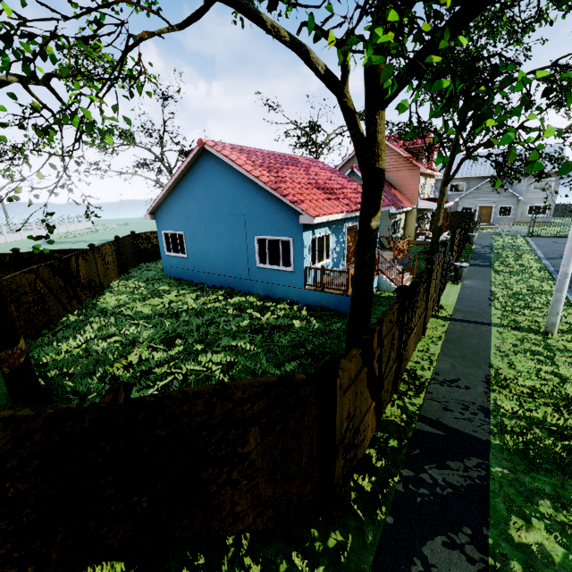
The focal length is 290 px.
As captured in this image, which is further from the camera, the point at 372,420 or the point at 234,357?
the point at 234,357

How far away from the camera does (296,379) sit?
339cm

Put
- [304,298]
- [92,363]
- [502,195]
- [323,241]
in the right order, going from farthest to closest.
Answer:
[502,195] → [323,241] → [304,298] → [92,363]

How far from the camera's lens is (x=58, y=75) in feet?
26.7

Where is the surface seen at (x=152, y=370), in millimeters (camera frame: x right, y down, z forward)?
(-3615, 2285, 7738)

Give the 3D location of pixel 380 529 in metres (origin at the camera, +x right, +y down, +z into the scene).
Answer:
(1.35, 3.49, 4.10)

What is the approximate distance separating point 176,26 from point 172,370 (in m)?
7.33

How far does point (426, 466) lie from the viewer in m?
4.95

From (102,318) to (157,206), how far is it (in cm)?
748

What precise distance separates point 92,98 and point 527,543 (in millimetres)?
7785

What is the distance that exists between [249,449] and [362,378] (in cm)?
192

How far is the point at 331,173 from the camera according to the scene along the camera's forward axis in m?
18.0

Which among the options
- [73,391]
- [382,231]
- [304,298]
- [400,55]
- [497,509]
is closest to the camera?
[400,55]

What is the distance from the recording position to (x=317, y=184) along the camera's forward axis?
46.9 ft

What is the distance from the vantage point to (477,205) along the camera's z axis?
3616 centimetres

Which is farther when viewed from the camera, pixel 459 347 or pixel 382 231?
pixel 382 231

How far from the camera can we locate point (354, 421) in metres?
4.35

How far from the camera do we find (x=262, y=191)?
466 inches

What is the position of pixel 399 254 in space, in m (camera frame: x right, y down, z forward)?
(6.57, -1.84, 16.61)

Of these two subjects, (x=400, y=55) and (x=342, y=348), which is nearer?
(x=400, y=55)

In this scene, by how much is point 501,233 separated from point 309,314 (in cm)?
2978

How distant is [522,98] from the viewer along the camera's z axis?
2148mm

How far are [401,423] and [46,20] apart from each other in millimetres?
8311
